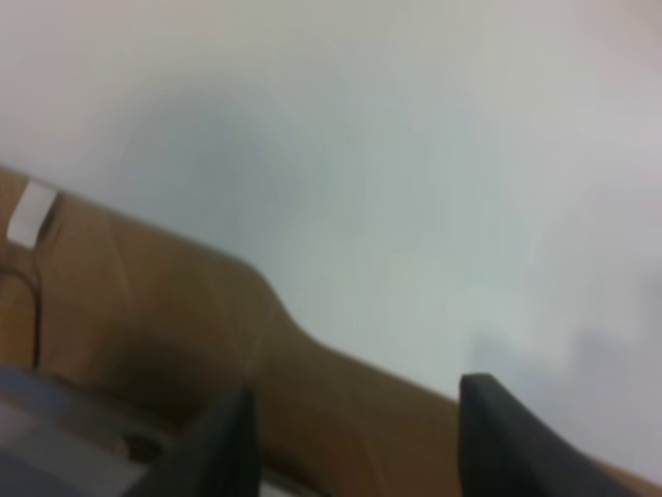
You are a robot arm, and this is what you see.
estimated depth of the point at 176,37	41cm
depth reading for the point at 108,317	37cm
range the point at 108,317 to the point at 222,224	9cm
the point at 432,311 distance from lens	35cm
true distance the point at 110,287 to the point at 432,311	19cm
the point at 117,32-the point at 502,223 closer to camera	the point at 502,223
the point at 222,224 range from camera	38cm
